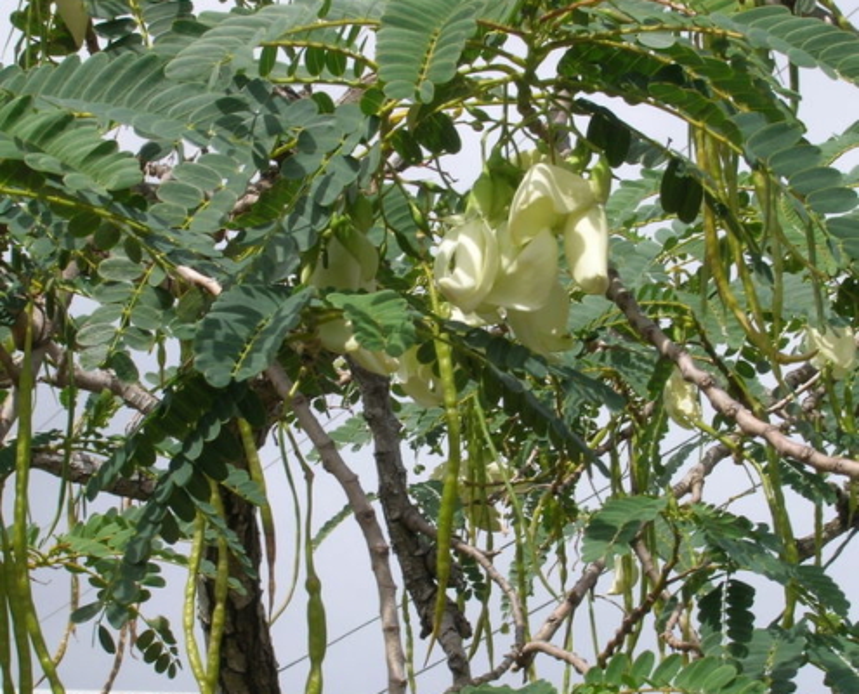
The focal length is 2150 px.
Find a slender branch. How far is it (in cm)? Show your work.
Pixel: (408, 524)
Endpoints: (360, 368), (460, 684)
Size in pixels = √((460 - 360)² + (684 - 368)²) = 331 px
Actual size ≈ 36.3 cm
Distance = focal length × actual size / size in pixels = 2150 × 36.3 / 331 = 235.8 cm
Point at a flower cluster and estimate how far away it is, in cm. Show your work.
Pixel: (524, 254)
Endpoints: (472, 321), (582, 177)
Size in pixels = √((582 - 472)² + (321 - 177)²) = 181 px
Actual size ≈ 13.4 cm
Distance = focal length × actual size / size in pixels = 2150 × 13.4 / 181 = 159.2 cm
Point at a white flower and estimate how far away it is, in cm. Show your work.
Pixel: (467, 264)
Endpoints: (460, 309), (476, 217)
Size in pixels = √((476 - 460)² + (309 - 217)²) = 93 px
Actual size ≈ 6.9 cm
Distance = focal length × actual size / size in pixels = 2150 × 6.9 / 93 = 159.5 cm
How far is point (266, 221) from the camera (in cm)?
168.9
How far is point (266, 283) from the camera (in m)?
1.633
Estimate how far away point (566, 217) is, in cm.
160.6
